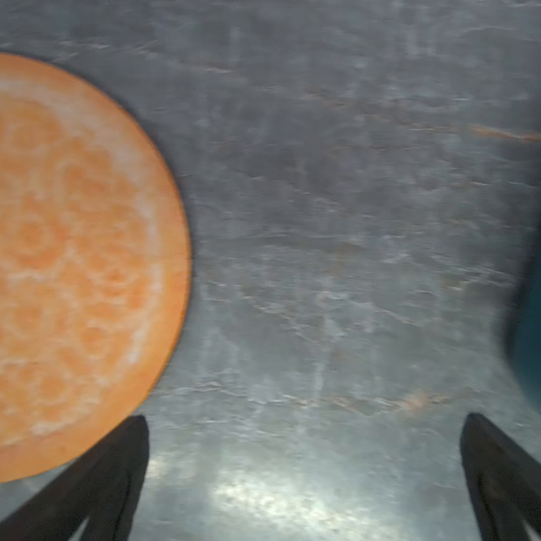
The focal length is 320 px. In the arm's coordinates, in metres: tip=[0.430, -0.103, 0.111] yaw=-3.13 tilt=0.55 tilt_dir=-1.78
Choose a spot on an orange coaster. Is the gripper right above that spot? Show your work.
Orange coaster: pixel (16, 237)
Spot straight below the gripper: (273, 355)
Error right in the image ≈ -0.144 m
Error up in the image ≈ 0.068 m
Image right, in the arm's axes = (cos(yaw), sin(yaw)) = (cos(-3.13), sin(-3.13)) = (-1.000, -0.012)
Image up, in the arm's axes = (-sin(yaw), cos(yaw)) = (0.012, -1.000)
Move = error right × image right + error up × image up = -0.144 × (-1.000, -0.012) + 0.068 × (0.012, -1.000) = (0.145, -0.066) m
New position = tip + move = (0.430, -0.103) + (0.145, -0.066) = (0.575, -0.169) m
Distance to move = √(0.145² + (-0.066)²) = 0.159 m
Lined up (within 0.02 m)? 0.159 ≥ 0.02, so no
